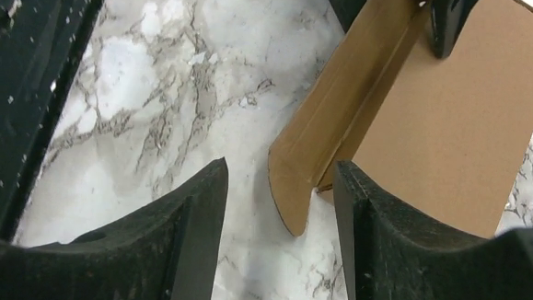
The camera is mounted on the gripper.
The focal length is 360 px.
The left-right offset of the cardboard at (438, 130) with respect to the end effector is 9 cm right.
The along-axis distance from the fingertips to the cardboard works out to 5 cm.
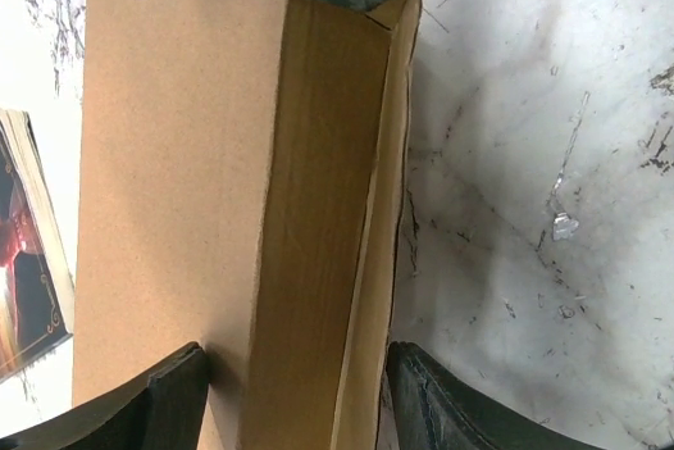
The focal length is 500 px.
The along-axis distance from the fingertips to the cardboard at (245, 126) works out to 3 cm.
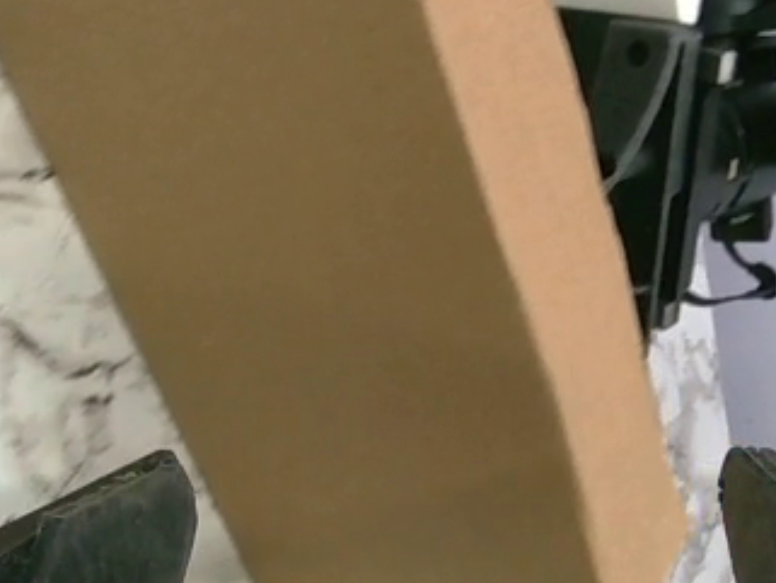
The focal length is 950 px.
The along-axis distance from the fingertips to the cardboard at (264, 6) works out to 6 cm.
